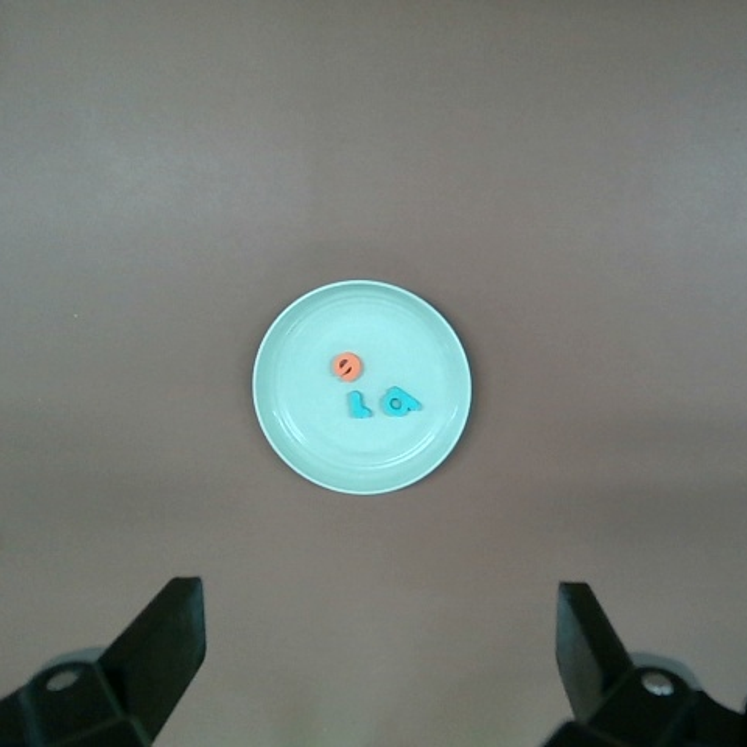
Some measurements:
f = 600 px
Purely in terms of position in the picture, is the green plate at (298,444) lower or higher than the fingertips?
higher
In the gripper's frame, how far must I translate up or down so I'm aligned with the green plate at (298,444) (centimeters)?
down by 5.2
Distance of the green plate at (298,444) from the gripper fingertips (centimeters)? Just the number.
42.0
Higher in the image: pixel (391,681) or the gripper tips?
the gripper tips
